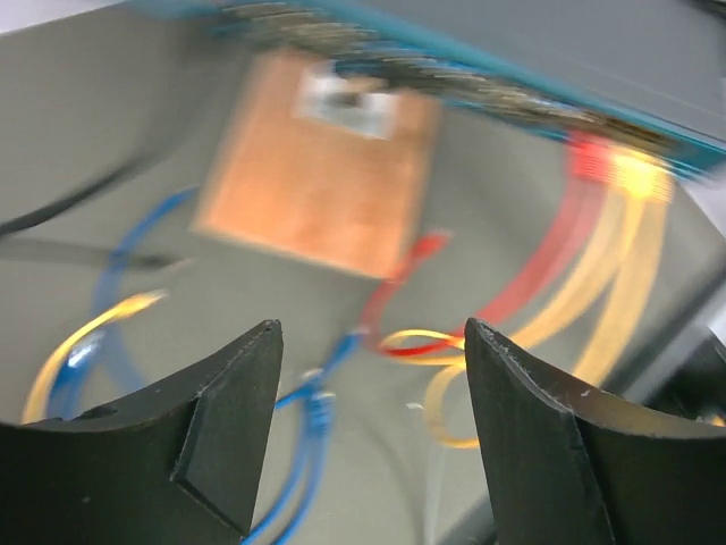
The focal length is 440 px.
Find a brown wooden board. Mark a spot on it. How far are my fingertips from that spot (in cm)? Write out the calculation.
Where the fingertips would meet: pixel (371, 330), depth ~ 14.9 cm
Brown wooden board: pixel (306, 187), depth ~ 50.3 cm
Forward = object depth - fingertip depth = 50.3 - 14.9 = 35.4 cm
Right of the fingertips ~ -7.1 cm
Down from the fingertips ~ -11.6 cm
Total distance = sqrt(forward**2 + right**2 + down**2) = sqrt(35.4**2 + (-7.1)**2 + (-11.6)**2) = 37.9 cm
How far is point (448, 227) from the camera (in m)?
0.548
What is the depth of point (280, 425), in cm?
43.4
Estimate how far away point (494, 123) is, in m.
0.618
